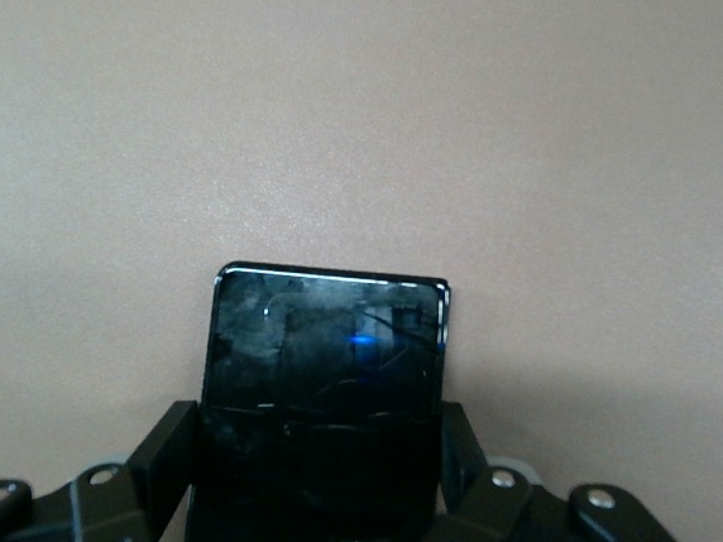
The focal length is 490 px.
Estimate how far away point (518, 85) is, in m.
0.165
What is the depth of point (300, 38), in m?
0.171
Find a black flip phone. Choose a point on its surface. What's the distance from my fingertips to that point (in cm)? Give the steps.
Where the fingertips would meet: pixel (321, 422), depth ≈ 16.4 cm
Black flip phone: pixel (320, 407), depth ≈ 14.1 cm
Forward = object depth − fingertip depth = 14.1 − 16.4 = -2.3 cm
Right of the fingertips ≈ 0.1 cm
Down from the fingertips ≈ -1.3 cm
Distance = √(forward² + right² + down²) = √((-2.3)² + 0.1² + (-1.3)²) = 2.6 cm
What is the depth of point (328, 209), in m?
0.163
